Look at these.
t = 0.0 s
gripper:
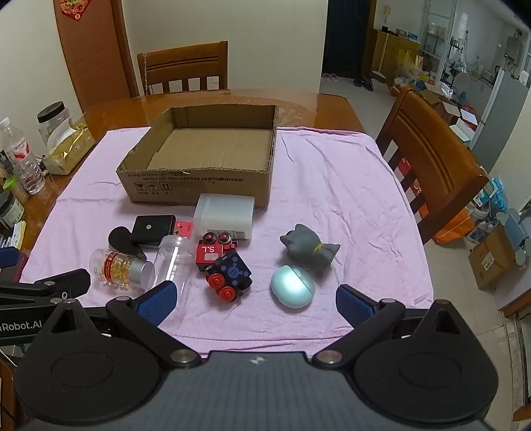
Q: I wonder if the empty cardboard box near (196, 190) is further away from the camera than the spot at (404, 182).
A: No
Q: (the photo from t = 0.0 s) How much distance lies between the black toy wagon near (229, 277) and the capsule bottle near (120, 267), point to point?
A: 14.8 cm
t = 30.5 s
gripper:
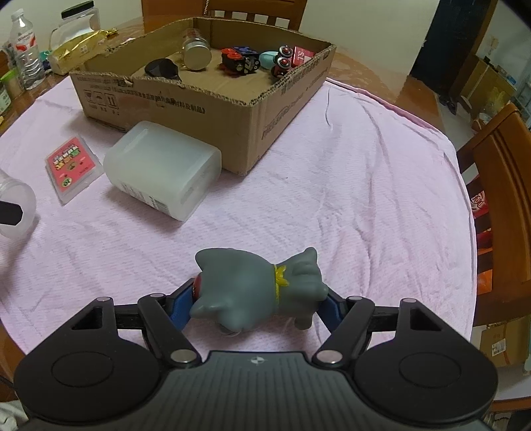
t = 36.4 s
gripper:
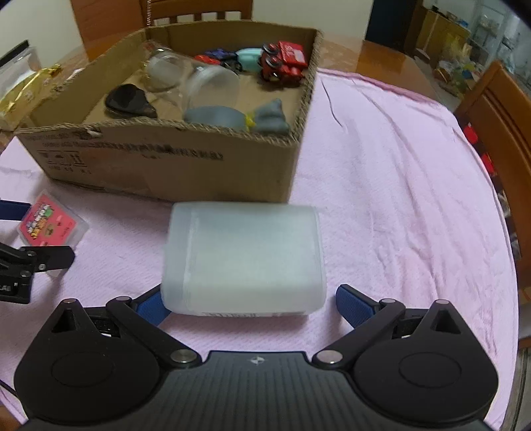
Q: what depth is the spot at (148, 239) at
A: 16.9 cm
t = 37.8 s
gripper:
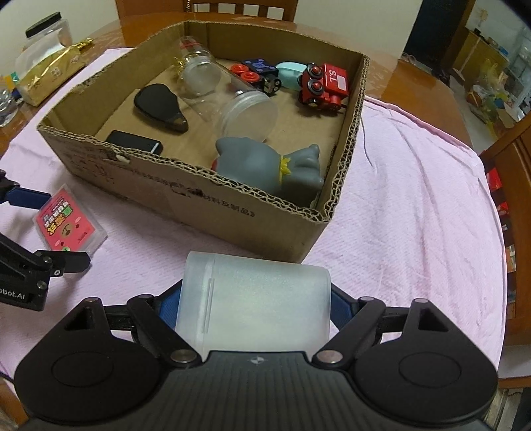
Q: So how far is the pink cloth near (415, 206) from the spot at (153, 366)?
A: 24.9 cm
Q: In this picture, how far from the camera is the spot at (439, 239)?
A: 19.3 cm
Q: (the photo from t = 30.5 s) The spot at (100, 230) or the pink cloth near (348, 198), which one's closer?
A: The spot at (100, 230)
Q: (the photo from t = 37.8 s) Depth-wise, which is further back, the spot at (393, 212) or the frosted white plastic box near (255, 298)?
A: The spot at (393, 212)
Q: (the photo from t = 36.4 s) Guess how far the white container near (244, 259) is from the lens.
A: 11.4 cm
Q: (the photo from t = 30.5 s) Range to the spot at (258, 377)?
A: 5.0 cm
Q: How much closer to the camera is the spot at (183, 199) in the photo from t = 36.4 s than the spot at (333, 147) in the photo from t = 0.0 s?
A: 33.4 cm
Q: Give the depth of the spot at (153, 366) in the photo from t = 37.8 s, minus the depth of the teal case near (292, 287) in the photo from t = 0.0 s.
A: -24.7 cm
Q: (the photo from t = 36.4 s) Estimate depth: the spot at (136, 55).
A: 25.7 cm
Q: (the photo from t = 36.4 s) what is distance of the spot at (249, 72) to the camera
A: 25.9 cm
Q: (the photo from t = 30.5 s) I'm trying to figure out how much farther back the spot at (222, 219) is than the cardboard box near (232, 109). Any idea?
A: 4.2 cm
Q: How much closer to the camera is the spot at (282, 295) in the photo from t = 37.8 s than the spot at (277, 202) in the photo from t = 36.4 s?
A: 3.3 cm
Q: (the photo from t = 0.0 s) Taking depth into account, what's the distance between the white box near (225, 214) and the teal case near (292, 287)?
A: 13.6 cm
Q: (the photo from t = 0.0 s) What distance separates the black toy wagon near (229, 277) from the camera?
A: 28.8 cm
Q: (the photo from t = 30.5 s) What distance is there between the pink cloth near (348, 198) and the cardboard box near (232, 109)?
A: 13.0 cm
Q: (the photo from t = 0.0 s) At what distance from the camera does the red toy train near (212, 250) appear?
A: 32.1 cm
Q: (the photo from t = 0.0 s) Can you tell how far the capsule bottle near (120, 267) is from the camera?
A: 28.7 cm
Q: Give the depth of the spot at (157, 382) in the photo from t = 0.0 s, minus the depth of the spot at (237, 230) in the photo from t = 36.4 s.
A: -7.4 cm
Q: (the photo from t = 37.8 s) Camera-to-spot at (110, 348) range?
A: 5.3 cm
